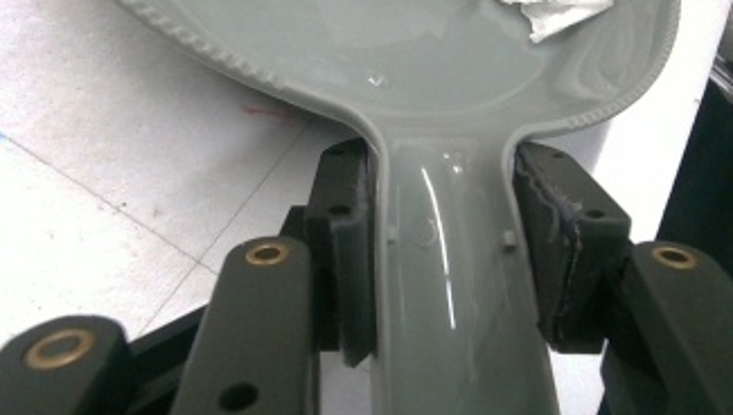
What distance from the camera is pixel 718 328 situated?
58mm

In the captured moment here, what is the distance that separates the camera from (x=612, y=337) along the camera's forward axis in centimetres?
7.6

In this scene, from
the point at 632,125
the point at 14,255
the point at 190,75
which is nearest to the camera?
the point at 14,255

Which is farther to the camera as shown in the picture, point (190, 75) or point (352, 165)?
point (190, 75)

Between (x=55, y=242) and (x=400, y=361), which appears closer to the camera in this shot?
(x=400, y=361)

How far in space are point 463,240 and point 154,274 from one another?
6.7 centimetres

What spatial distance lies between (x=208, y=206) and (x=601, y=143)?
0.403 ft

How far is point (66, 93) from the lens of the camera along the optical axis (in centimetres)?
11.9

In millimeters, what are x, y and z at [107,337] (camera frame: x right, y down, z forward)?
(-31, 16, 61)

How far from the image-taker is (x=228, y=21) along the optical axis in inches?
4.90

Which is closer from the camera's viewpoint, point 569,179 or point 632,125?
point 569,179

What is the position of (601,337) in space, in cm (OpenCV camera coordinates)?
(4.0, 2.2, 8.0)

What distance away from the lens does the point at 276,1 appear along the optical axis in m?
0.132

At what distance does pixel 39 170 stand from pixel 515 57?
12.6cm

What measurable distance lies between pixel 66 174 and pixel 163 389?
0.223ft

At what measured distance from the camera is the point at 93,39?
125mm

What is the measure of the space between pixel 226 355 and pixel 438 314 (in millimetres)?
39

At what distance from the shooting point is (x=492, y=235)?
3.64 inches

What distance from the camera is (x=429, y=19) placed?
14.4 centimetres

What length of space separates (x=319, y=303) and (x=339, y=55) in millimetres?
76

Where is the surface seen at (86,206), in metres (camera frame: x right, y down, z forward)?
(-0.060, 0.000, 0.111)

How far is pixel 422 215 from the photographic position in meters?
0.095

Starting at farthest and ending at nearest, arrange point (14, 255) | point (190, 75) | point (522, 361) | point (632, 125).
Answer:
point (632, 125) > point (190, 75) > point (14, 255) > point (522, 361)
